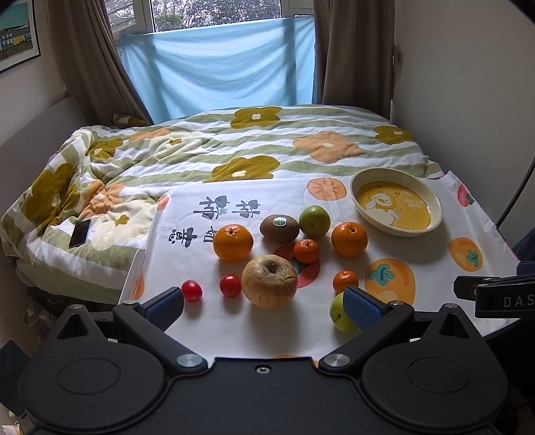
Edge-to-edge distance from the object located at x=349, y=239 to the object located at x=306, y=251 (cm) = 2.3
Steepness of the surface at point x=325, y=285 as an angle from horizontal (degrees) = 0
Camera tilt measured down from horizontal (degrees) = 43
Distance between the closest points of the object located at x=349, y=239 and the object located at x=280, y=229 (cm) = 5.3
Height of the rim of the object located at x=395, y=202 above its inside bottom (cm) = 3.0
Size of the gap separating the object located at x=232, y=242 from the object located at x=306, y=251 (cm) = 6.1
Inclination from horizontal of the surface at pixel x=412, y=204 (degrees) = 3
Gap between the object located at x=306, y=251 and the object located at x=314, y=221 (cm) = 2.1
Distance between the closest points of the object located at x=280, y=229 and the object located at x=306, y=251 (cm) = 1.9
